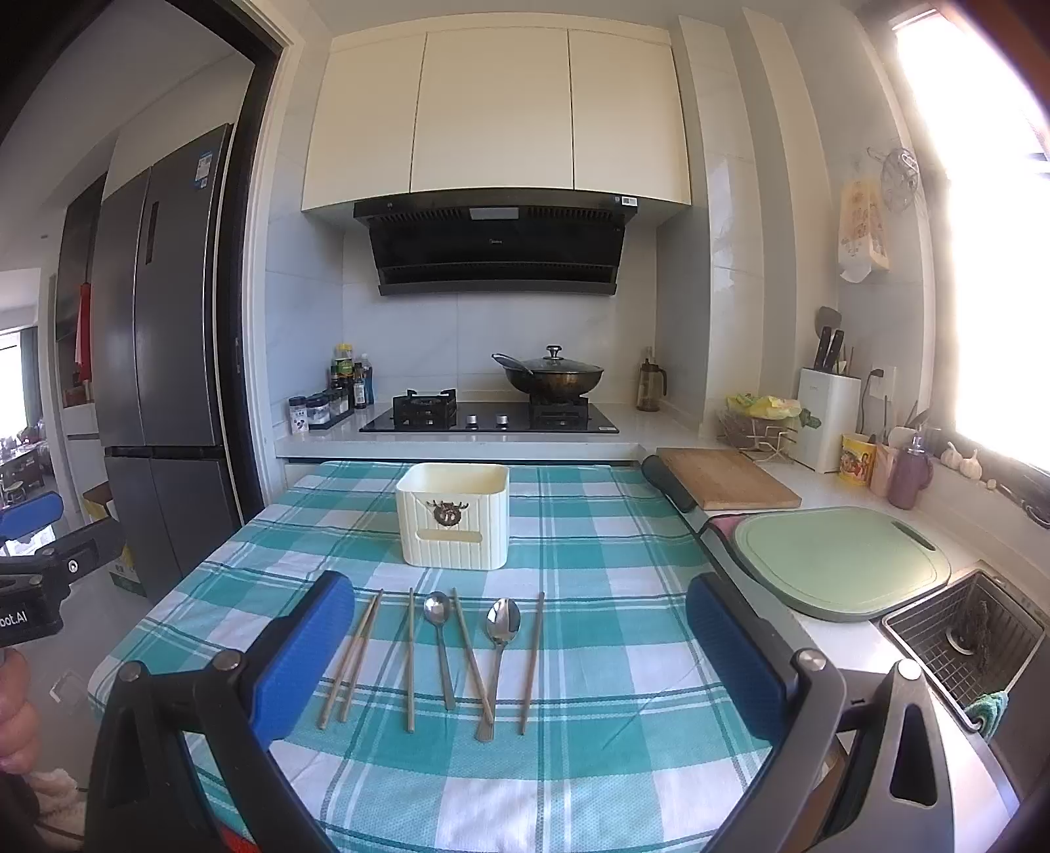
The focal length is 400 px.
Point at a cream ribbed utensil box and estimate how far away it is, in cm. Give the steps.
Position in the image: (453, 510)
Opposite edges: (398, 514), (508, 517)
Span in the image = sqrt((508 - 398)^2 + (517 - 514)^2) = 110 px
Actual span: about 16.0 cm
Distance = focal length * actual span / span in the image = 400 * 16.0 / 110 = 58.2 cm
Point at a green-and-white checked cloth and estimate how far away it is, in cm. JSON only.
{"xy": [636, 750], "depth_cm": 28.3}
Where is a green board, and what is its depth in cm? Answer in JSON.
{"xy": [840, 563], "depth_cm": 41.3}
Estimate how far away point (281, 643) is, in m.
0.075
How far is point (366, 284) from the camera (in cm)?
144.0
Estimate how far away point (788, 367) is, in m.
0.911
